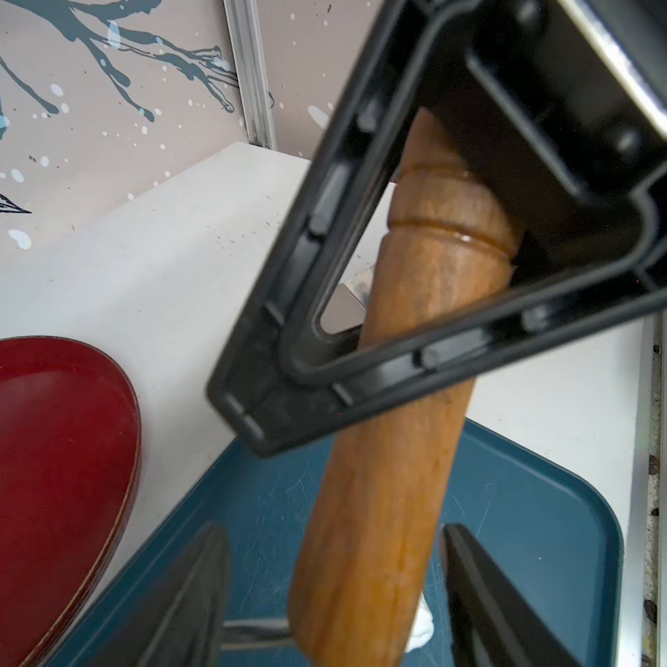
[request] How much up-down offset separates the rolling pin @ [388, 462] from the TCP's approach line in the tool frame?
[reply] Up 1.4 in.
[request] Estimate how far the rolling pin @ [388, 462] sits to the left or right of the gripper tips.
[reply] Right 0.4 in.
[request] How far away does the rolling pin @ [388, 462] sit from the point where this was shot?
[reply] 2.7 in.
